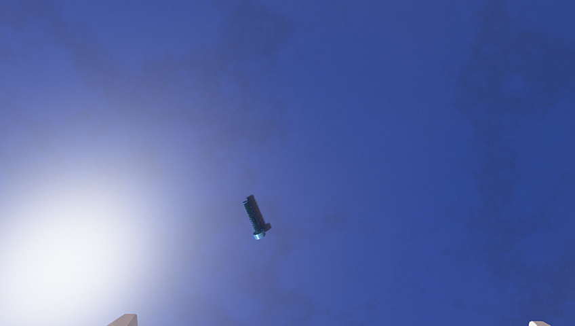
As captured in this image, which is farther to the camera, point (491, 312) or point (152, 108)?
point (491, 312)

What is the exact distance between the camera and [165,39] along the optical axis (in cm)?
19.0

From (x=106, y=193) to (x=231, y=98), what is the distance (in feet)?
0.255

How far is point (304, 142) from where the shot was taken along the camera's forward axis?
0.663 feet

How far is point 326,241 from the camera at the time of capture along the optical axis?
216 mm

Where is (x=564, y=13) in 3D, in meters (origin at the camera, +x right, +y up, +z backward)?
(0.119, 0.064, -0.186)

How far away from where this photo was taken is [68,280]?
0.222 meters

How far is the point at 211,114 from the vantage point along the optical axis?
199mm

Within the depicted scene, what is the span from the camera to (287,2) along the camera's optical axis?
18.5 centimetres

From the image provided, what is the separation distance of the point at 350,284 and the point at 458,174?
77 mm

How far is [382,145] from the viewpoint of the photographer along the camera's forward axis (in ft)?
0.663

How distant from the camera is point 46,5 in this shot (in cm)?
18.6

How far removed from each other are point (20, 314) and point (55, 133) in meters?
0.103

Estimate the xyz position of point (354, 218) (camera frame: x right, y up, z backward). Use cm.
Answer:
(3.3, -2.7, -21.2)

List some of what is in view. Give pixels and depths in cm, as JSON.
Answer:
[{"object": "bolt", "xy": [253, 221], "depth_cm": 20.9}]

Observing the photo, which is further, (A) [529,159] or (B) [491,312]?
(B) [491,312]

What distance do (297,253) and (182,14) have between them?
0.125m
